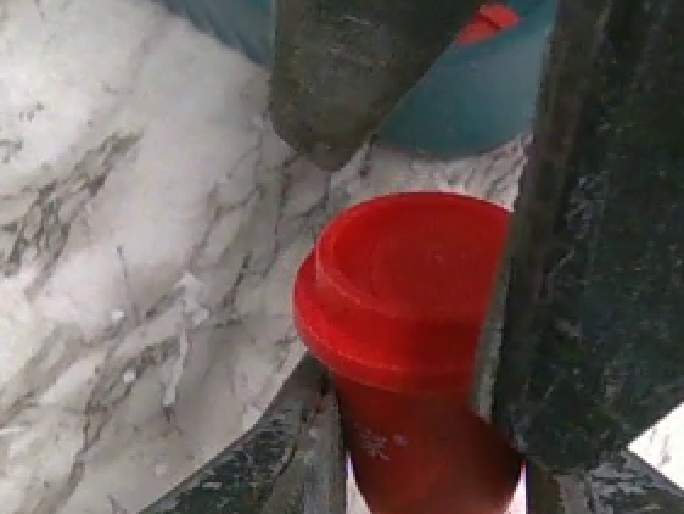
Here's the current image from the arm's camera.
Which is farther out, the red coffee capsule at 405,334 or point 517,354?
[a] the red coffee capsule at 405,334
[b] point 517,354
[a] the red coffee capsule at 405,334
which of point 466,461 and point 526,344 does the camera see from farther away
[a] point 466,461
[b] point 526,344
[a] point 466,461
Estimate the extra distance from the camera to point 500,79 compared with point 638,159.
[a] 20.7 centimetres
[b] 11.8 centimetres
[a] 20.7 centimetres
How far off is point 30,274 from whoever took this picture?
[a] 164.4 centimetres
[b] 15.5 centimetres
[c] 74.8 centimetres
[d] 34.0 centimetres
[d] 34.0 centimetres
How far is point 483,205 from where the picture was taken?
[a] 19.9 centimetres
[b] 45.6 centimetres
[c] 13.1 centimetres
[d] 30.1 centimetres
[c] 13.1 centimetres
